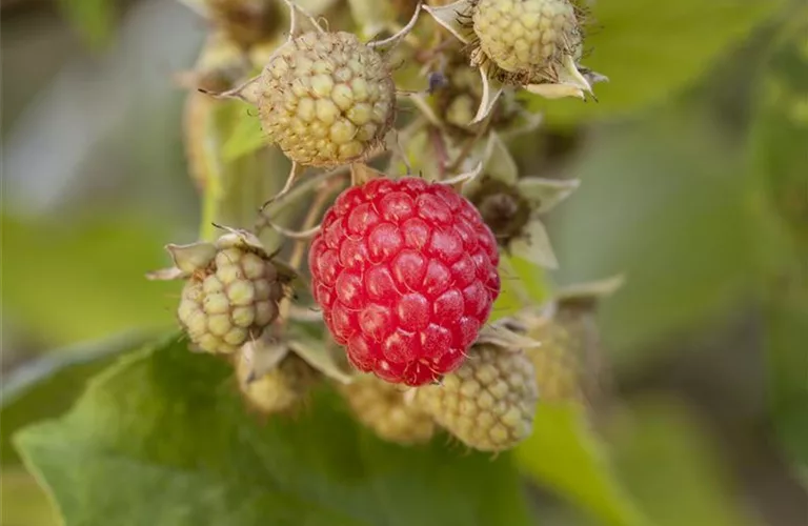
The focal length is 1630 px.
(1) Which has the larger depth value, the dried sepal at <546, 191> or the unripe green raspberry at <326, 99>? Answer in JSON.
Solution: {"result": "dried sepal"}
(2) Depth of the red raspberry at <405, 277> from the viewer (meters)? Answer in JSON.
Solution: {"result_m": 0.16}
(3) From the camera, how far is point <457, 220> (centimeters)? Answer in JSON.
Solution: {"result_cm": 16}
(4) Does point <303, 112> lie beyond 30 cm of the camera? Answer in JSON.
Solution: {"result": false}
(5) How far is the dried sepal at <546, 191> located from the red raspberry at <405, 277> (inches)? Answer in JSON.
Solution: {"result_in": 1}
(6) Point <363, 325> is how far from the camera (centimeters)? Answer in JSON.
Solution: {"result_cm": 16}
